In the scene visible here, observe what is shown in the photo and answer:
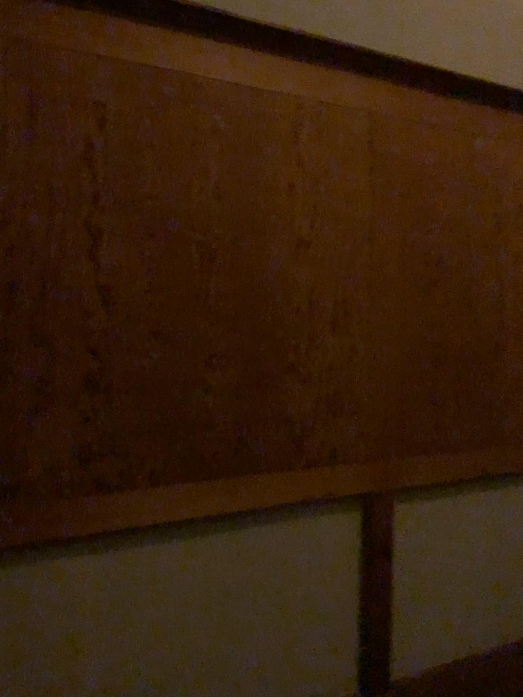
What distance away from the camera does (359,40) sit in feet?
6.19

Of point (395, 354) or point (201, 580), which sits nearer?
point (201, 580)

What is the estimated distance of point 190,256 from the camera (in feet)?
5.26

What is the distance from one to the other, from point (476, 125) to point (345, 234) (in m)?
0.71

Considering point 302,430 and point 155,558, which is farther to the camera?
point 302,430

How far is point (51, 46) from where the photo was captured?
1415 mm

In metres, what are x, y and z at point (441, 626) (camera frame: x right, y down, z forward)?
(0.66, 1.04, 2.14)

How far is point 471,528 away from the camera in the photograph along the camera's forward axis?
86.9 inches

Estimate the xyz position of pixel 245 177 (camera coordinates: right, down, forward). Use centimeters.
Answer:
(-4, -47, 167)

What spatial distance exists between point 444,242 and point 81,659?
1696mm

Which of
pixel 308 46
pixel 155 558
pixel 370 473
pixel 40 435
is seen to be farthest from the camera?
pixel 370 473

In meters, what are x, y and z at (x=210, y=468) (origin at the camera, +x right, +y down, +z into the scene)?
(-0.14, 0.36, 1.66)

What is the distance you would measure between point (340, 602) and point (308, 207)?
128 centimetres

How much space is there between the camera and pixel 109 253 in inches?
58.7

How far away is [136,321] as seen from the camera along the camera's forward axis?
5.04 feet

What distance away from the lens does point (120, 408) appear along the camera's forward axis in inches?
60.0

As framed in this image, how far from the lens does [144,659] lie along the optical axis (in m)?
1.61

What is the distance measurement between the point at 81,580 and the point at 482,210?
1787 mm

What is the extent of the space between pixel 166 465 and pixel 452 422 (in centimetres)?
107

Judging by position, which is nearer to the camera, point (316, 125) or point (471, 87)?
point (316, 125)

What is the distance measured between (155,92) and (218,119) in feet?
0.61

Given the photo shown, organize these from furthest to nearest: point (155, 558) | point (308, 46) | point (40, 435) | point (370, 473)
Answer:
point (370, 473) → point (308, 46) → point (155, 558) → point (40, 435)

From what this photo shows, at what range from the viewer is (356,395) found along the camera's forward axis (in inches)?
74.4
